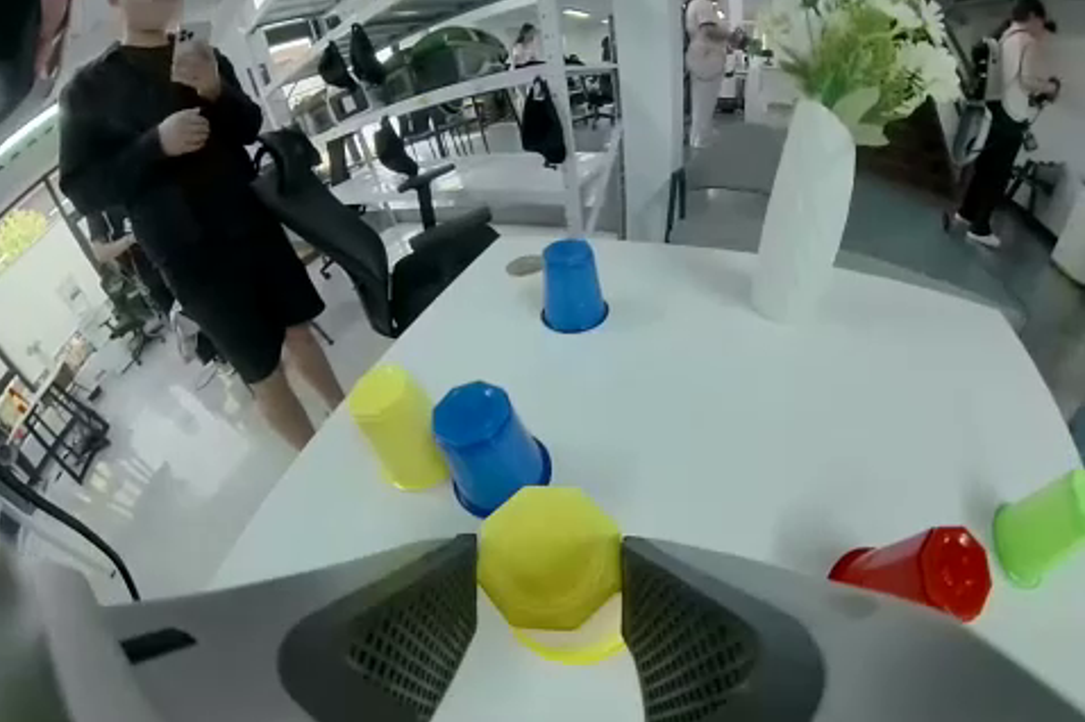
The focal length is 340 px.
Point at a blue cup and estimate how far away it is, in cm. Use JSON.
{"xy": [491, 455], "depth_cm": 18.9}
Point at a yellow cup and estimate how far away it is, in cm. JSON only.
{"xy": [391, 407], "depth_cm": 20.6}
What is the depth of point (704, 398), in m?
0.266
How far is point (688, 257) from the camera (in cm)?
41.9
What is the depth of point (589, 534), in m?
0.107
